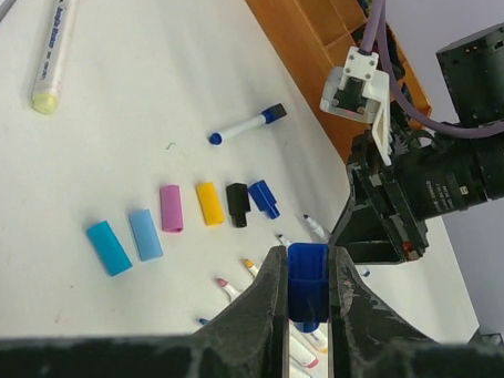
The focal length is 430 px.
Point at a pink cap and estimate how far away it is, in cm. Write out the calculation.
Pixel: (171, 201)
Edge pixels: (170, 185), (173, 231)
Apparent size = √((173 - 170)² + (231 - 185)²) = 46 px
Real size ≈ 3.2 cm
Distance from the camera = focal length × real size / apparent size = 430 × 3.2 / 46 = 29.9 cm
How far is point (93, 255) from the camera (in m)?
0.237
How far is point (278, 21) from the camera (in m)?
0.443
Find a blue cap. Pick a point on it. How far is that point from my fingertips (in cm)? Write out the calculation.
Where the fingertips would meet: at (310, 255), depth ≈ 14.9 cm
Blue cap: at (148, 245), depth ≈ 26.0 cm
Ahead = object depth - fingertip depth = 26.0 - 14.9 = 11.1 cm
Right of the fingertips ≈ -9.9 cm
Down from the fingertips ≈ 0.8 cm
Total distance = √(ahead² + right² + down²) = √(11.1² + (-9.9)² + 0.8²) = 14.9 cm
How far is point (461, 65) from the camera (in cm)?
28.6
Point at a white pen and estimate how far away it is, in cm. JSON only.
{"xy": [60, 33], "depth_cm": 25.5}
